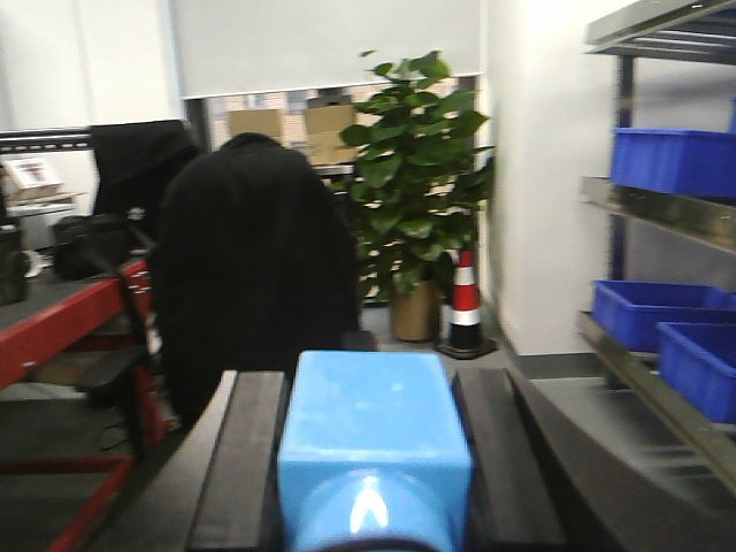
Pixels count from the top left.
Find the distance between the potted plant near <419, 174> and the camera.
2.75 meters
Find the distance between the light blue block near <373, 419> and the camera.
0.09 meters
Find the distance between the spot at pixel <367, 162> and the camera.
2.74 meters
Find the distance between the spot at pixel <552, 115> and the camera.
2.26 meters
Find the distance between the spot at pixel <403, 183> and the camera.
2.75 meters
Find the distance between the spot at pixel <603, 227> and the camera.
2.31 meters
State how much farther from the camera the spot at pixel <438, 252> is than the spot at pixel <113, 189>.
0.64 meters
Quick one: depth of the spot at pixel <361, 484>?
0.08 meters
